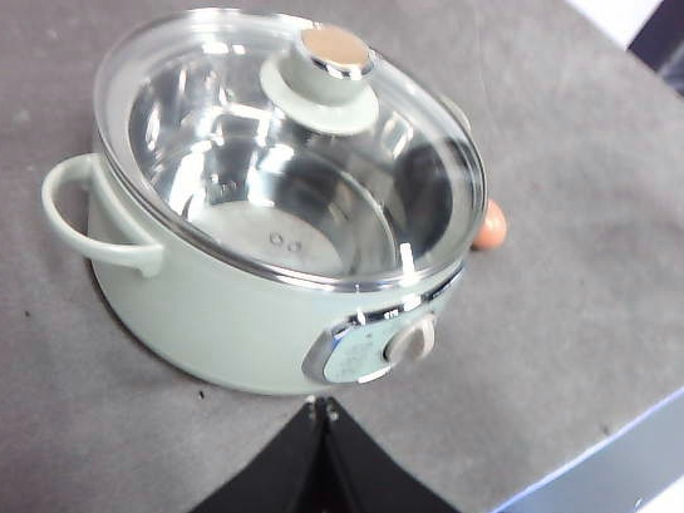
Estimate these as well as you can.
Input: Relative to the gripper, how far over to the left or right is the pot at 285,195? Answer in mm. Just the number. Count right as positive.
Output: -30
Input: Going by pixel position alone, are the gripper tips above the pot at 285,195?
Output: no
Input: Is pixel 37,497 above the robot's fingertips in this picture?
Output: no
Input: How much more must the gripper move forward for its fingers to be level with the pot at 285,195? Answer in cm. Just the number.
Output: 35.5
